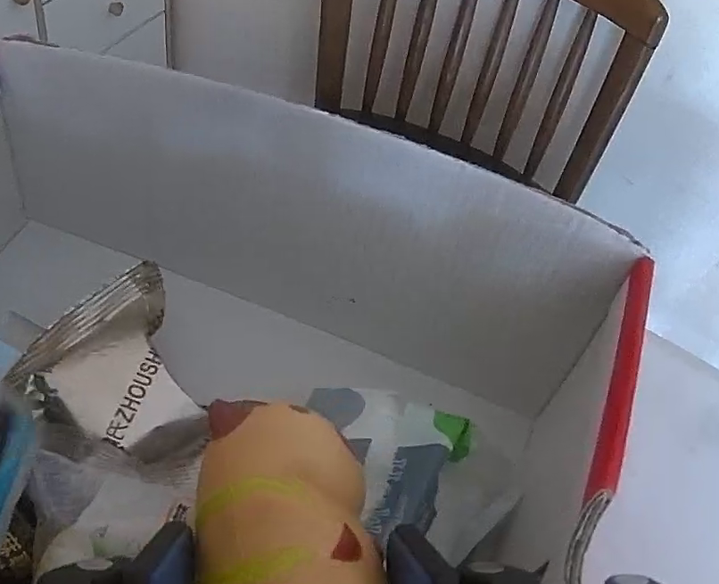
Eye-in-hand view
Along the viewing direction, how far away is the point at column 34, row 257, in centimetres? approximately 28.0 cm
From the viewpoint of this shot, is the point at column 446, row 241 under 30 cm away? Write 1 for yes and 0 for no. 1
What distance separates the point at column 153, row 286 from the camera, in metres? approximately 0.243 m
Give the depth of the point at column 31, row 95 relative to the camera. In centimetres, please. approximately 23.6 cm
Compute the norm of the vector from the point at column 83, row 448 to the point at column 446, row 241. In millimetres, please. approximately 133 mm
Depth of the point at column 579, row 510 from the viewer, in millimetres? approximately 142 mm
